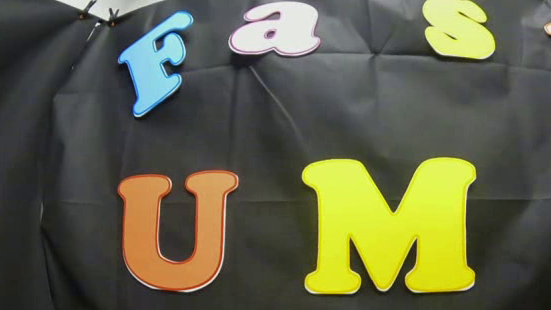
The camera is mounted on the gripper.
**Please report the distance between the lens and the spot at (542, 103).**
It's about 60.7cm away.

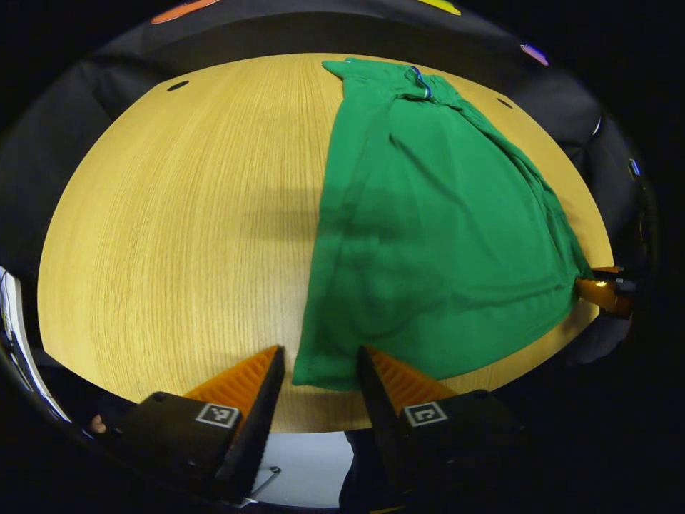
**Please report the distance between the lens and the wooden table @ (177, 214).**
It's about 14.8cm away.

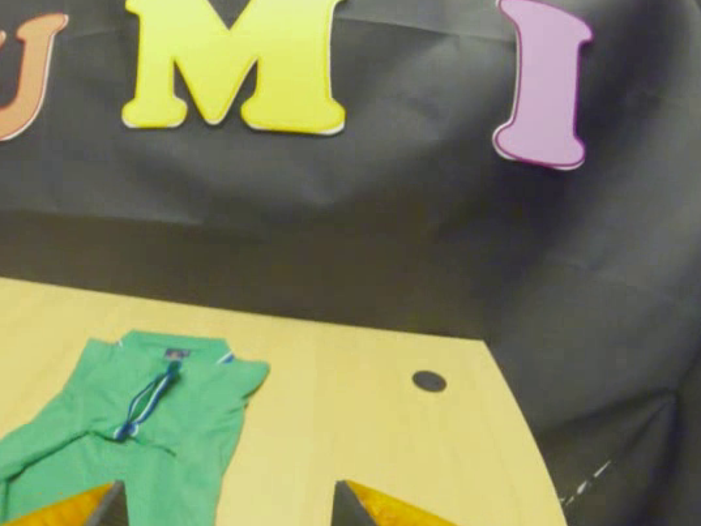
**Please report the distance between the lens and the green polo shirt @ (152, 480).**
It's about 31.5cm away.

